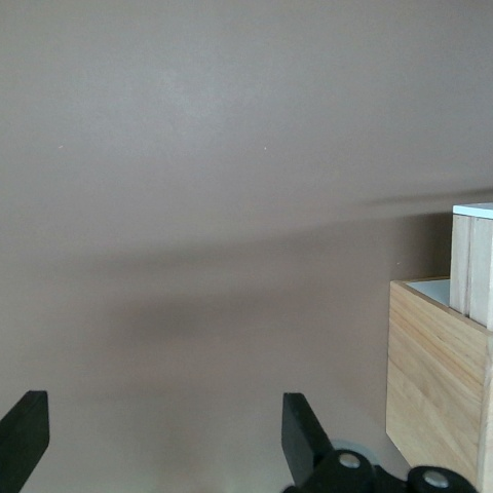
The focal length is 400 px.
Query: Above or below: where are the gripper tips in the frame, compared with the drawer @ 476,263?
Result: below
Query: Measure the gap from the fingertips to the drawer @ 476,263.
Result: 41.0 cm
